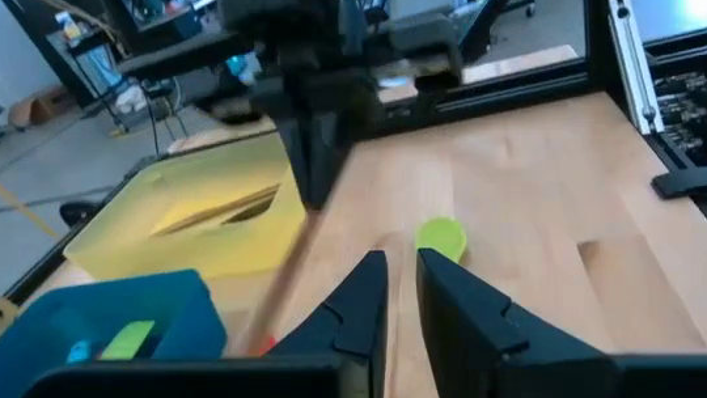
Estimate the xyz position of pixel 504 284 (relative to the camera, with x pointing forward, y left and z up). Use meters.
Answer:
(0.320, -0.114, -0.065)

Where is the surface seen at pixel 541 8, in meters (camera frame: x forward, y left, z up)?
(3.327, -1.507, 1.528)

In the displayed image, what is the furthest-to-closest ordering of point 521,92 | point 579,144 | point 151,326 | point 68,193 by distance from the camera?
1. point 68,193
2. point 521,92
3. point 579,144
4. point 151,326

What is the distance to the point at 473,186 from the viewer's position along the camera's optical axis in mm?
431

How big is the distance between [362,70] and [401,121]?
326 millimetres

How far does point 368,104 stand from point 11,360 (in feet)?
1.23

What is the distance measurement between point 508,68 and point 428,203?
315 millimetres

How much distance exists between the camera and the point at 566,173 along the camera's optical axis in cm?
39.9

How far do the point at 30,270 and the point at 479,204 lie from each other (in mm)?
583

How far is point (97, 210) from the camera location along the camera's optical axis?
64.8 cm

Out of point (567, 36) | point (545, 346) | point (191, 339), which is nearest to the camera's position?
point (545, 346)

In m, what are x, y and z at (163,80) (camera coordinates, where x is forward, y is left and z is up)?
(1.027, 0.465, 0.290)

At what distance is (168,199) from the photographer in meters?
0.62

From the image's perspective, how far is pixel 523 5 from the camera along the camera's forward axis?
11.360ft

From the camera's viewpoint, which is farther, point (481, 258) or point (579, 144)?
point (579, 144)

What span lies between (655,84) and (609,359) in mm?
581

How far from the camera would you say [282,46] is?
10.17 inches

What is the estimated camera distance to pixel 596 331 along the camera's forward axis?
0.27 metres

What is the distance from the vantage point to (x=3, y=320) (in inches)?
15.99

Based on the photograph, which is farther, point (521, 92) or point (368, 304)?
point (521, 92)

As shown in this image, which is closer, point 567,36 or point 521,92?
point 521,92

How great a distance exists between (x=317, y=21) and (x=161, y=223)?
0.45m

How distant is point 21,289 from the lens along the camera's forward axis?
542mm
